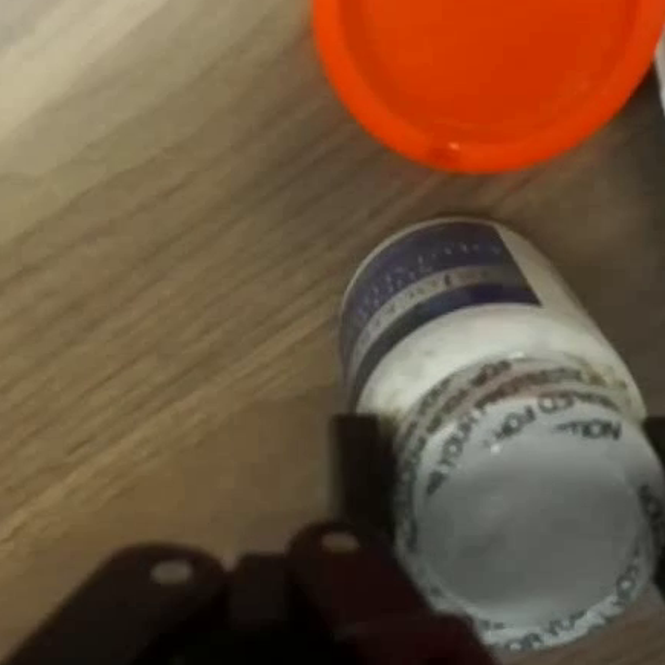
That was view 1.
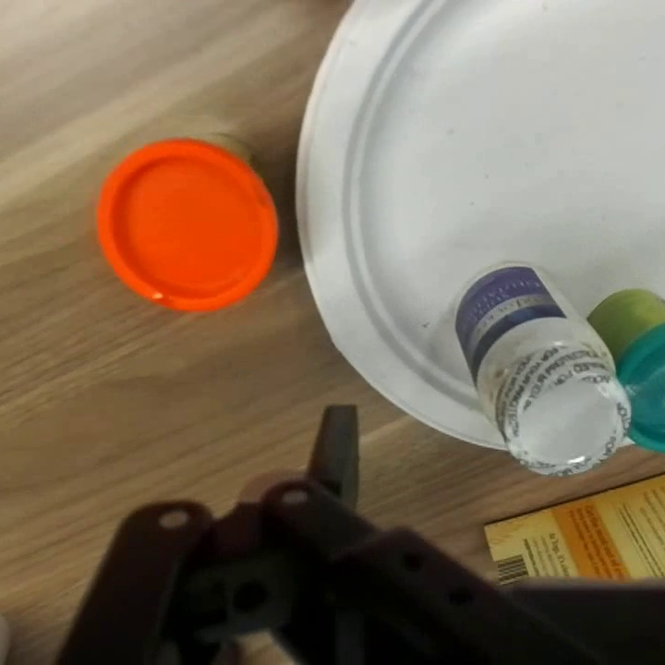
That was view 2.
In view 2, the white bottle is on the right.
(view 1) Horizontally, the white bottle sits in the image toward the right.
